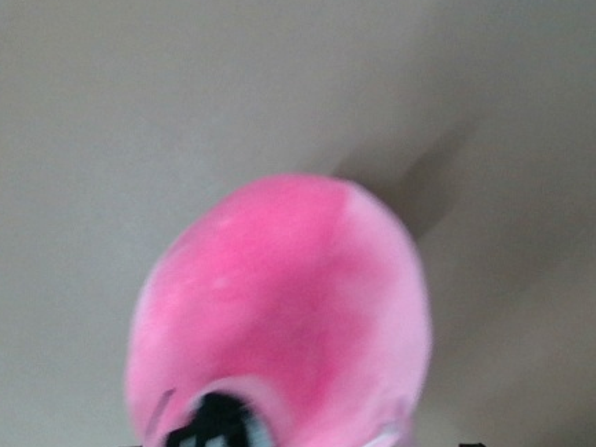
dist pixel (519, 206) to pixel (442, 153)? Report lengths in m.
Roughly 0.10 m.
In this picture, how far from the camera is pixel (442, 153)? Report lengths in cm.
Depth: 55 cm.
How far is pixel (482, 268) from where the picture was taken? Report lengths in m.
Estimated at 0.60 m.
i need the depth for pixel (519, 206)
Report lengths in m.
Estimated at 0.56 m.
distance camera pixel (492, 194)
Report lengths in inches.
Close to 22 in.
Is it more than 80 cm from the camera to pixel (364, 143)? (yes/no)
No
